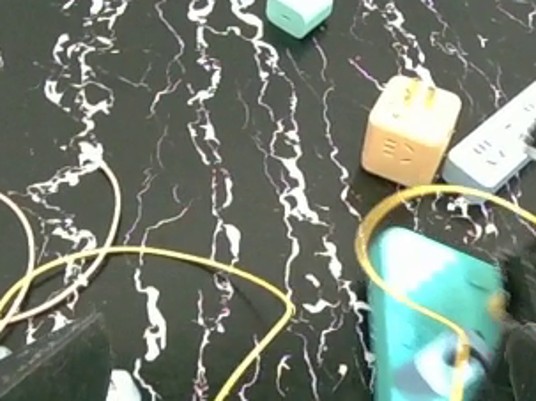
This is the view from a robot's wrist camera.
the yellow plug depth = 0.50 metres
the yellow plug breadth = 0.06 metres
